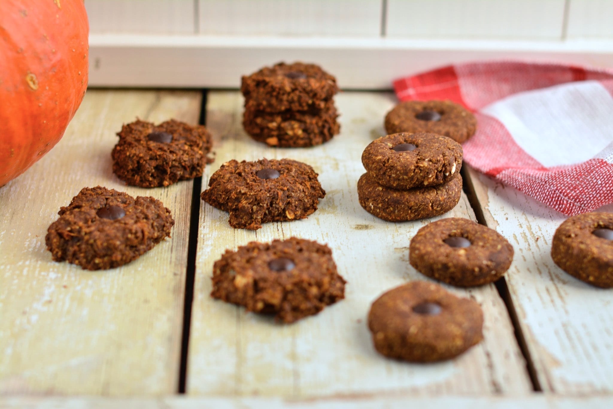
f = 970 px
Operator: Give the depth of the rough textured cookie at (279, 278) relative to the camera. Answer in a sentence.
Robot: The range from the camera to the rough textured cookie at (279, 278) is 46.3 centimetres.
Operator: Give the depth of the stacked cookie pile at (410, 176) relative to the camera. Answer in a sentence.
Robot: The range from the camera to the stacked cookie pile at (410, 176) is 52.0 centimetres.
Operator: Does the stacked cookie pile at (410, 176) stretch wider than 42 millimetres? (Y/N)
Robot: Y
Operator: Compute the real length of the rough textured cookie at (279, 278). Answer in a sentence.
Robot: In the real world, the longest dimension of the rough textured cookie at (279, 278) is about 6.3 centimetres.
